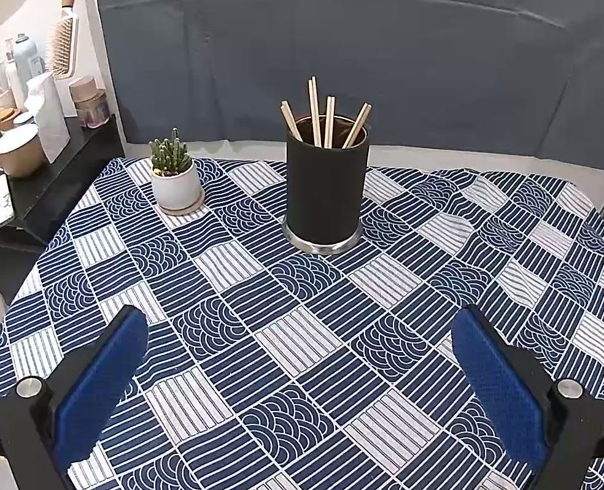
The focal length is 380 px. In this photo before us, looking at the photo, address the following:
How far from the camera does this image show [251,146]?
2.403ft

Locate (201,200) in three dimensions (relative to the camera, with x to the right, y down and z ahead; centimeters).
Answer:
(-16.1, -6.9, 58.6)

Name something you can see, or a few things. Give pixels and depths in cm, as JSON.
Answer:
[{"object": "black cylindrical holder", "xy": [326, 193], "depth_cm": 45.8}, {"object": "patterned tablecloth", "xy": [299, 356], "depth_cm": 40.4}, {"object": "grey cloth", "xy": [360, 6], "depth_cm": 52.6}, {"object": "small potted cactus", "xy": [174, 175], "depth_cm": 53.6}]

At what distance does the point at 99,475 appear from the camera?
28.2cm

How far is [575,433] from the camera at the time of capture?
54mm

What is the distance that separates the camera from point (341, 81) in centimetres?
62.6

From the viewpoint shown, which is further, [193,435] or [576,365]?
[576,365]

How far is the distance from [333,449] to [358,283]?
221 millimetres

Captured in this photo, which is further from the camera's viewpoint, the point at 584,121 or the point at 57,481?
the point at 584,121

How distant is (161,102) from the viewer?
671mm

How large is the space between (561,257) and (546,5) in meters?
0.453

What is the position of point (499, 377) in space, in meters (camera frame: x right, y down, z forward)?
(0.050, 0.035, 0.082)

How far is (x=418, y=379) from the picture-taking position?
0.380m

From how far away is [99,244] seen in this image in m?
0.514

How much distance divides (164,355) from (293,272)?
0.196m

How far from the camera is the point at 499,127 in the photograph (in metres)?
0.659

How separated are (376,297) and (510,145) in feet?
1.612
